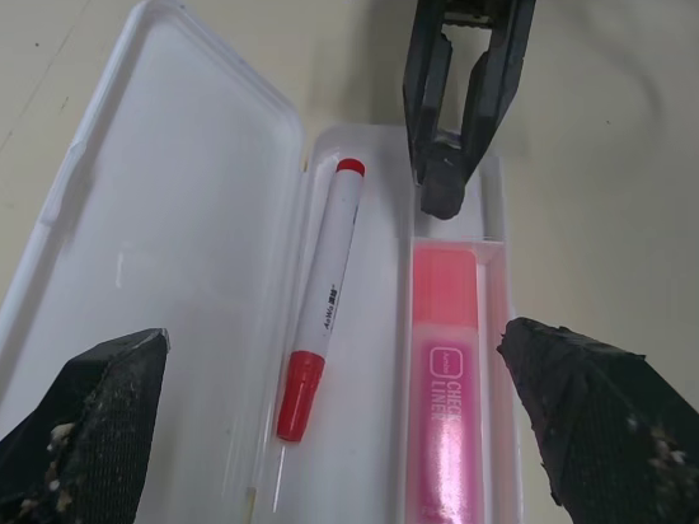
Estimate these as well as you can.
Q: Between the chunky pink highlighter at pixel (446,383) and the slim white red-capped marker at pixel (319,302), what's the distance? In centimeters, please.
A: 5.9 centimeters
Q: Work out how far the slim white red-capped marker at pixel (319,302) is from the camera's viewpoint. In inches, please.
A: 8.1 inches
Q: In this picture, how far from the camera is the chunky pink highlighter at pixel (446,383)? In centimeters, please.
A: 18.4 centimeters
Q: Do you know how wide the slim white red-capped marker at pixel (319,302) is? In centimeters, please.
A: 1.4 centimeters
